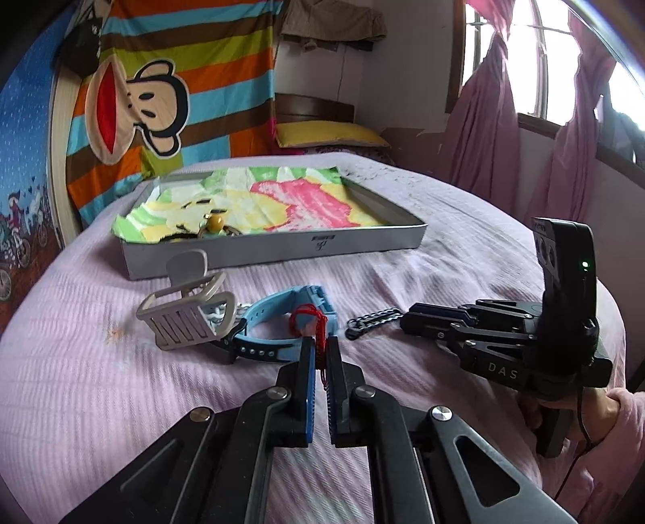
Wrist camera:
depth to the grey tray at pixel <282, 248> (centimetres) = 22.0
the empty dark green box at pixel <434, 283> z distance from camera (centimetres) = not in the image
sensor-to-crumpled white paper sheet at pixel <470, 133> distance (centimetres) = not in this picture
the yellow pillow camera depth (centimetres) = 117.9
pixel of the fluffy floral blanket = no fluffy floral blanket visible
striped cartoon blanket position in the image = <169, 93>
